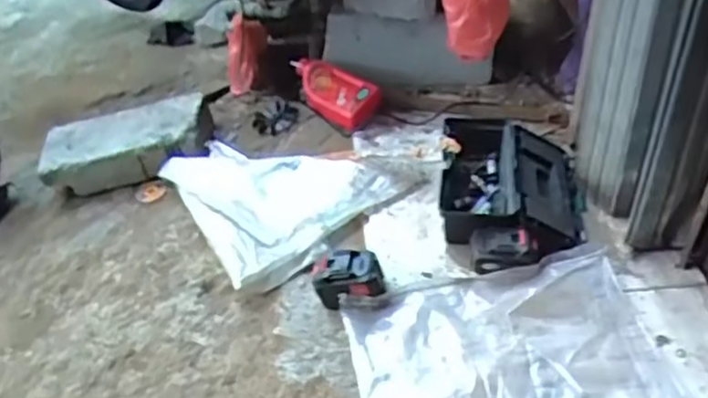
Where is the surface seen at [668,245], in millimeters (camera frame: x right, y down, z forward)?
(575, 84, 1275)

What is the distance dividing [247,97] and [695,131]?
3.278ft

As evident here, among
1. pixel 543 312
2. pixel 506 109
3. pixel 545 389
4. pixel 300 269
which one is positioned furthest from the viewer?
pixel 506 109

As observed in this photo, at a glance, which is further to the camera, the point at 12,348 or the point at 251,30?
the point at 251,30

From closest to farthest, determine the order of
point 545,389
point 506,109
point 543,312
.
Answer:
point 545,389
point 543,312
point 506,109

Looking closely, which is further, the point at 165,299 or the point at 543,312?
the point at 165,299

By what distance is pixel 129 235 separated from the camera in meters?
1.464

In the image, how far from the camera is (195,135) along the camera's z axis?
5.102 feet

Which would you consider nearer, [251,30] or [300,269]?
[300,269]

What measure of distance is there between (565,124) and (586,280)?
44.8 cm

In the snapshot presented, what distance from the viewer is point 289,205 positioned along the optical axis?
1.435 meters

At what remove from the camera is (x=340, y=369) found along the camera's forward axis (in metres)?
1.136

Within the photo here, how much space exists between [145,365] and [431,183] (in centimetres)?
63.6

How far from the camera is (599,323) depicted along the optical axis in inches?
45.92

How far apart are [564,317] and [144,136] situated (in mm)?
966

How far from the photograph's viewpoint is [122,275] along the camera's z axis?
1.393 metres

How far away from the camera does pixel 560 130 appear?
152.2 centimetres

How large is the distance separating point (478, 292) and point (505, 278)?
0.054m

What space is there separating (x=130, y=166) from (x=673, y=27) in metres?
1.134

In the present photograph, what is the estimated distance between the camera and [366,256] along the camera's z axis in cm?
118.1

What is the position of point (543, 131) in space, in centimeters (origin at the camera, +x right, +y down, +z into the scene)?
(40.7, -14.4, 149.7)

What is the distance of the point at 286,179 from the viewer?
1448 mm

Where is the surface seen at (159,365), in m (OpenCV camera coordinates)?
(-0.344, 0.294, 1.229)
